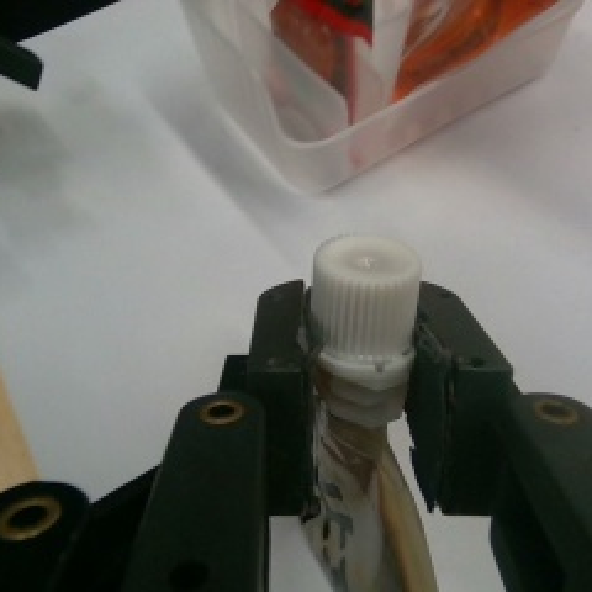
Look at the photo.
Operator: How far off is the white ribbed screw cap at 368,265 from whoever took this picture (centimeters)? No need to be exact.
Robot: 9
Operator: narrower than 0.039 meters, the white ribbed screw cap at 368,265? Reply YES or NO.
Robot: YES
